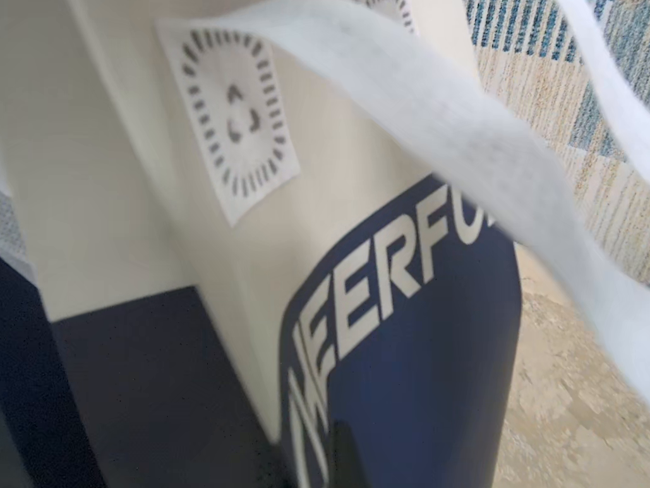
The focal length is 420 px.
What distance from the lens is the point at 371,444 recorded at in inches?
3.60

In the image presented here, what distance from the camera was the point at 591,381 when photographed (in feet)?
1.033

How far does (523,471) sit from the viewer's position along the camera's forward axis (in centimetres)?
25.3

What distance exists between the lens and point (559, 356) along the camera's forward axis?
331mm

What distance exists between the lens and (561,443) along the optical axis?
0.270 m

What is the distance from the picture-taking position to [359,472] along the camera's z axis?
3.25 inches

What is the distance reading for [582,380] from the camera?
31.4 cm

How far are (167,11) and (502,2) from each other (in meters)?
0.565

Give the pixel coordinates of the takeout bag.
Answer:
[400,361]

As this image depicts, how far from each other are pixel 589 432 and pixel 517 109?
0.380 m

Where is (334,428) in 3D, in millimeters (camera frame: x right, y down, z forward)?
(2, 32, 84)

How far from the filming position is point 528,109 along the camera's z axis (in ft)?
1.703

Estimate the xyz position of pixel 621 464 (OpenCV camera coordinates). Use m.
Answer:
(0.178, 0.122, 0.263)
